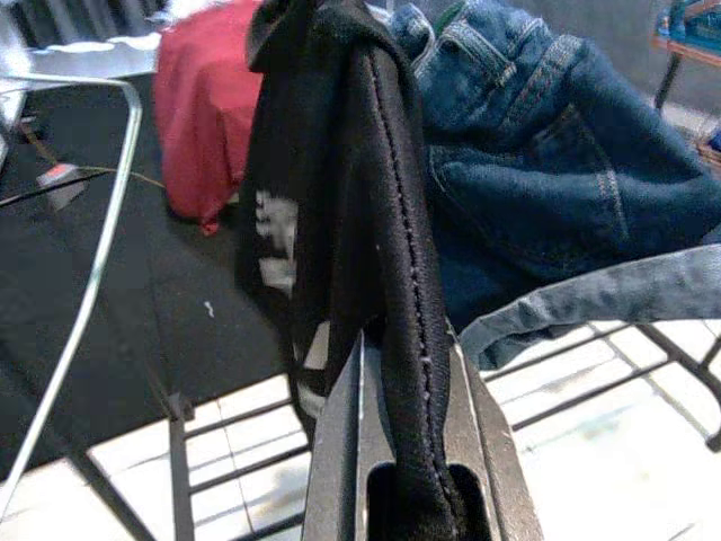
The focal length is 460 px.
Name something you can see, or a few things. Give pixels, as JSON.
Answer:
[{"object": "white wire hanger", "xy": [87, 298]}, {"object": "black garment", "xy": [339, 203]}]

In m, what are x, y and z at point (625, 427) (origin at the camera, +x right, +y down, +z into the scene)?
(0.528, 0.317, 0.915)

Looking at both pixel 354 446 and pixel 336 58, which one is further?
pixel 336 58

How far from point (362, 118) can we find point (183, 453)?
904 mm

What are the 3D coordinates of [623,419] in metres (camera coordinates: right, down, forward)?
(0.530, 0.305, 0.928)

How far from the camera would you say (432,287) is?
0.078 m

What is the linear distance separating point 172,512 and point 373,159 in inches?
34.32

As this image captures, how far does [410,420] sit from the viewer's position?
7.0cm

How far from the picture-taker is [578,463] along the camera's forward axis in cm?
85.7

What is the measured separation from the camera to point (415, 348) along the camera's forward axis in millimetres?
74

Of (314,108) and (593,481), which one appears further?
(593,481)

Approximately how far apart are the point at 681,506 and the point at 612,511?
129mm

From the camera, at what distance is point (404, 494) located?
6.7cm

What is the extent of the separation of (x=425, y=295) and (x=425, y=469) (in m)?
0.027

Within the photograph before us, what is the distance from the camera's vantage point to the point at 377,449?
69 mm

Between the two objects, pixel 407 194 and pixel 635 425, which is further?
pixel 635 425

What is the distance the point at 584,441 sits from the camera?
89.2cm

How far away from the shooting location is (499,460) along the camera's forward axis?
0.068 m
